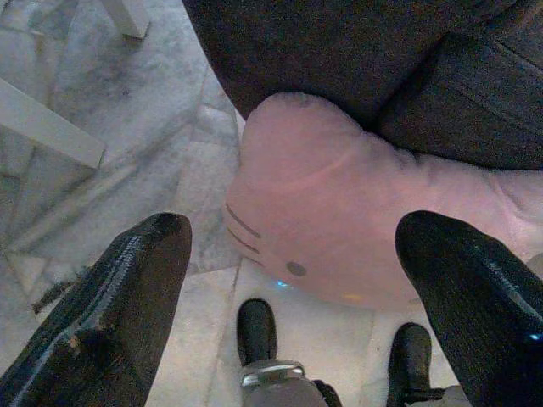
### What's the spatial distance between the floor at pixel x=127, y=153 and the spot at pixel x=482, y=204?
approx. 626 millimetres

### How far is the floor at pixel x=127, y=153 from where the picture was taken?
approx. 694 millimetres

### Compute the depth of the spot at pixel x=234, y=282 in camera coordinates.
approx. 652 millimetres

